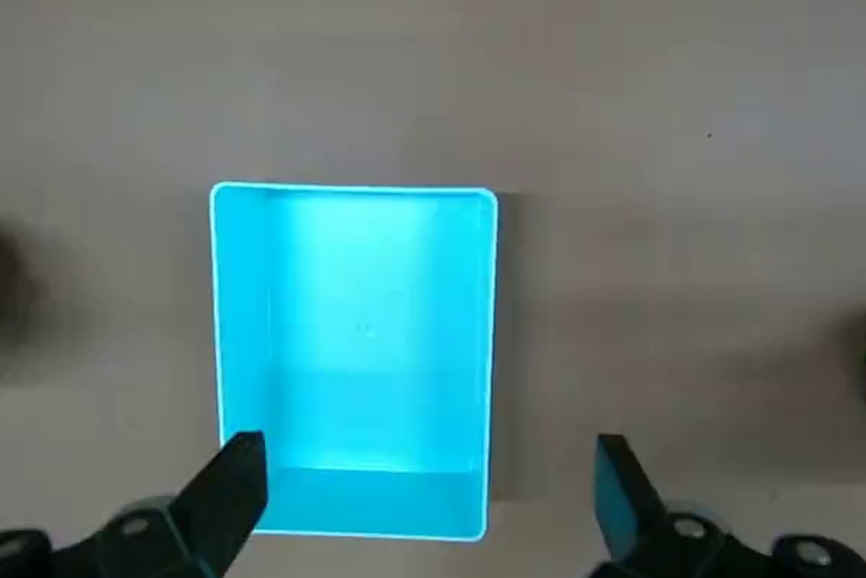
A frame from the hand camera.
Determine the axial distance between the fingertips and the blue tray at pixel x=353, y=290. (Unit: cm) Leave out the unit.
42
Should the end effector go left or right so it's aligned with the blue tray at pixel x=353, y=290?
left
